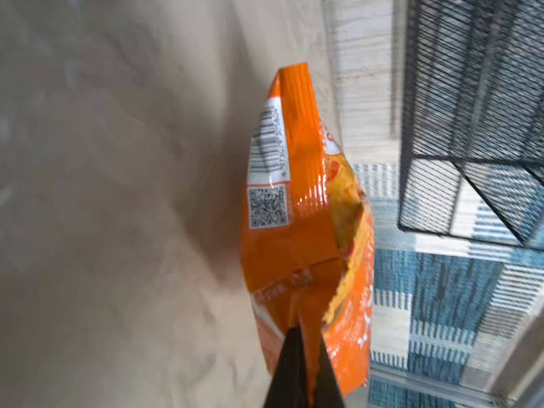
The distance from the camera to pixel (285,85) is 11cm.
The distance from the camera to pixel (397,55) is 29cm.
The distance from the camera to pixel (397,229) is 49cm.
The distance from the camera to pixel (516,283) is 47cm.
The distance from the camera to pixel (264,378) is 20cm.
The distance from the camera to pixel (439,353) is 73cm.
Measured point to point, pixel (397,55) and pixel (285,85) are 25cm apart.
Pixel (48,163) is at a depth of 8cm.
